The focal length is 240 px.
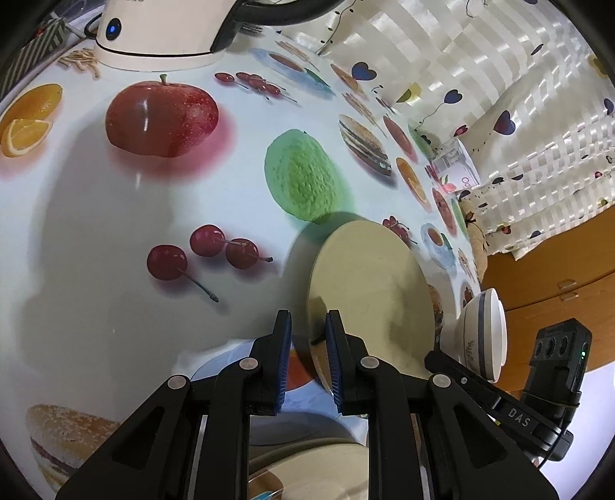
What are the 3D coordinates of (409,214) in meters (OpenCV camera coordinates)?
(0.127, -0.054, 0.268)

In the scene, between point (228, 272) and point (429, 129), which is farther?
point (429, 129)

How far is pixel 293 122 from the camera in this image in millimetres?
188

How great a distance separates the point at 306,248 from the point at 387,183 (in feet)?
0.53

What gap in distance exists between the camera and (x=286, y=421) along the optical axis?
11.1cm

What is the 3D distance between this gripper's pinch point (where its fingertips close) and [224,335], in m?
0.05

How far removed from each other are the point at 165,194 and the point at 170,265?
1.54 inches

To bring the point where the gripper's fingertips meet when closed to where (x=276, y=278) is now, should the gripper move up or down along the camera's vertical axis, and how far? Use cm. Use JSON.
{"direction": "up", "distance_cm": 2.3}

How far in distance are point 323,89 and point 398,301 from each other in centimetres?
26.9

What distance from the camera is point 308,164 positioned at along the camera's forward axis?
7.11 inches

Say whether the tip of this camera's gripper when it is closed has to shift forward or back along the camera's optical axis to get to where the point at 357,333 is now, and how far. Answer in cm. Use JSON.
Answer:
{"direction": "forward", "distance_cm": 2.3}

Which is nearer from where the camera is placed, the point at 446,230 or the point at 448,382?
the point at 448,382

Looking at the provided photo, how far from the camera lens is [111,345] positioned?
7.3 centimetres

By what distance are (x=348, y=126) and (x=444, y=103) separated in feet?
1.06

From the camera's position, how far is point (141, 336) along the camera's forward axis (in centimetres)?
8.4

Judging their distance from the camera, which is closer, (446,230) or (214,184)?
(214,184)

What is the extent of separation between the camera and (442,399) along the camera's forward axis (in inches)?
2.16

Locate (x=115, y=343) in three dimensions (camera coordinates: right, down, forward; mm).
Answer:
(-85, 38, 75)

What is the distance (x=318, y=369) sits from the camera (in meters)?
0.12

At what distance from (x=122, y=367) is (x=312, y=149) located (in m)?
0.21

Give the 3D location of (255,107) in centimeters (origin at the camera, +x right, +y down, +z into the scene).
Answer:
(-4.2, -12.6, 16.5)

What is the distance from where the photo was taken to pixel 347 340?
0.311 feet

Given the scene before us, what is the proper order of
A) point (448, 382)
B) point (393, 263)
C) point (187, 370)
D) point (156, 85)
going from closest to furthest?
point (448, 382) → point (187, 370) → point (156, 85) → point (393, 263)

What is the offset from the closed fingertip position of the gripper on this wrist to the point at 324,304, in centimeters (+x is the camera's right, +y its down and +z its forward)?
(1.1, -0.7, 0.8)

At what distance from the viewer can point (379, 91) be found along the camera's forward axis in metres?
0.36

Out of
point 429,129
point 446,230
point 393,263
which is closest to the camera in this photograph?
point 393,263

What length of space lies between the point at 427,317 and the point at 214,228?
0.637 ft
